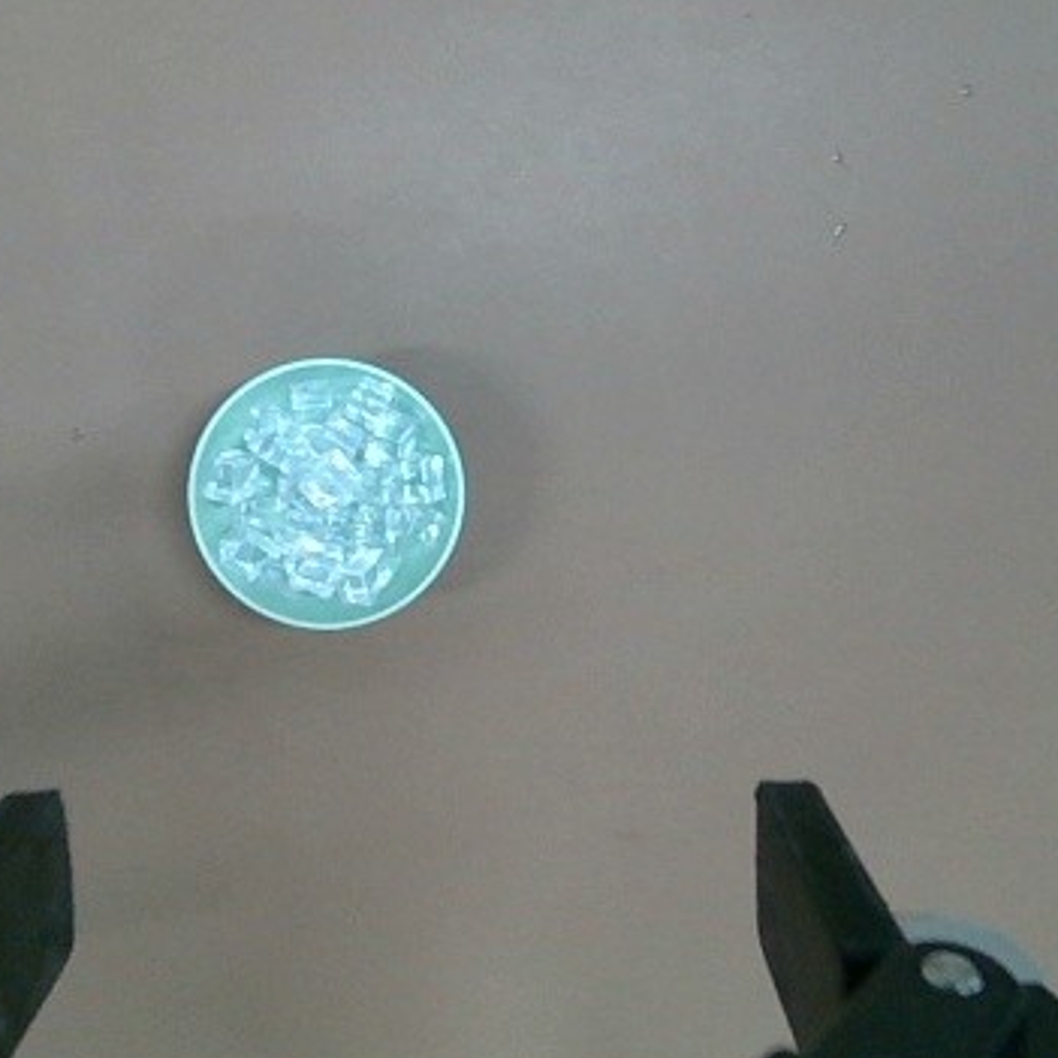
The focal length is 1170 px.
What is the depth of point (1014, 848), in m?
0.677
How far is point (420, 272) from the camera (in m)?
0.616
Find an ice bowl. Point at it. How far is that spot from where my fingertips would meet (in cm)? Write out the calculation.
Where the fingertips would meet: at (415, 806), depth ≈ 16.4 cm
Ice bowl: at (327, 495), depth ≈ 58.2 cm
Forward = object depth - fingertip depth = 58.2 - 16.4 = 41.8 cm
Right of the fingertips ≈ -7.1 cm
Down from the fingertips ≈ -0.3 cm
Distance = √(forward² + right² + down²) = √(41.8² + (-7.1)² + (-0.3)²) = 42.4 cm
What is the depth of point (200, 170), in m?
0.601
